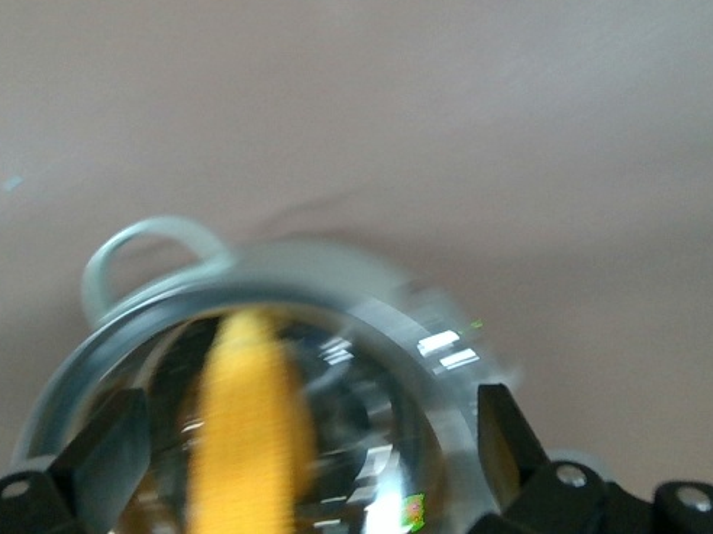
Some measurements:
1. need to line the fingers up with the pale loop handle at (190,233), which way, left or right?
left
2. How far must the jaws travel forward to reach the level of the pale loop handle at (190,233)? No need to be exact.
23 centimeters along the approach axis.
